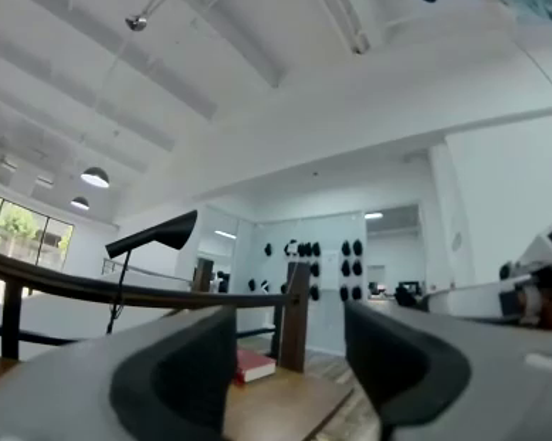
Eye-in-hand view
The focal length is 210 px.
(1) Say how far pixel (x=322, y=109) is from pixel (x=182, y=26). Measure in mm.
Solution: 2117 mm
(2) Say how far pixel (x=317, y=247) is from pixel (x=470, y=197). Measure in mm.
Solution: 2947 mm
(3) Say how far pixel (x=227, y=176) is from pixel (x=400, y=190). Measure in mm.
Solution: 2731 mm
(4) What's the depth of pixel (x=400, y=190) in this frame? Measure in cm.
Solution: 319.8 cm
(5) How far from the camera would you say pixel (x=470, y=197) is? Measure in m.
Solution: 1.089 m
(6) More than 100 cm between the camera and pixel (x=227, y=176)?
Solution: Yep
